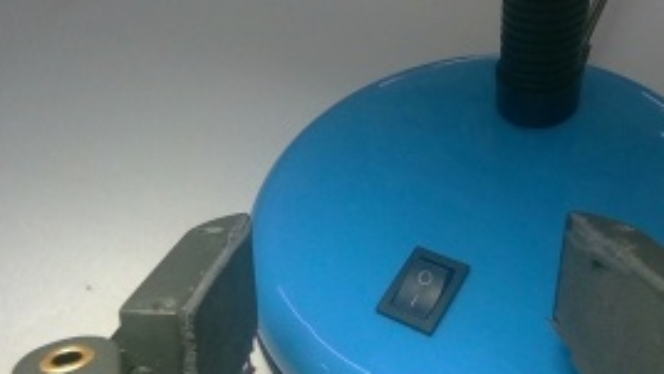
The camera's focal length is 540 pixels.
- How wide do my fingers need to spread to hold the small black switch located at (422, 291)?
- Roughly 14 mm
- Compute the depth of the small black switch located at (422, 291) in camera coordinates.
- Roughly 129 mm
